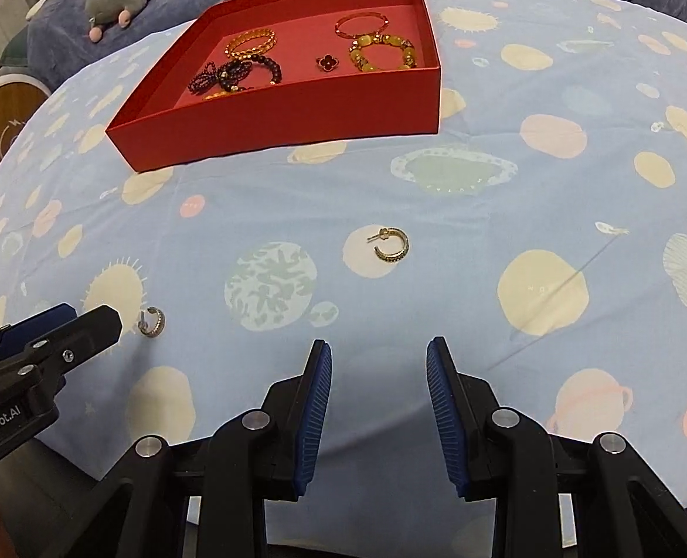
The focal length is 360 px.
State how much farther from the camera the surface at (256,71) is than the surface at (561,324). -> 15.1 cm, approximately.
From this vantage point, how far off is the surface at (655,149)? -> Roughly 17.3 cm from the viewpoint.
depth of the surface at (609,187) -> Its depth is about 16.8 cm.
please estimate depth for the surface at (431,458) -> Around 13.2 cm.
what depth is the surface at (264,9) at -> Roughly 32.7 cm from the viewpoint.
How far away does the surface at (416,426) sit from the point where this was shot? -> Maybe 13.9 cm.
I want to know how far the surface at (561,324) is from the surface at (609,187). -> Straight line: 9.8 cm.
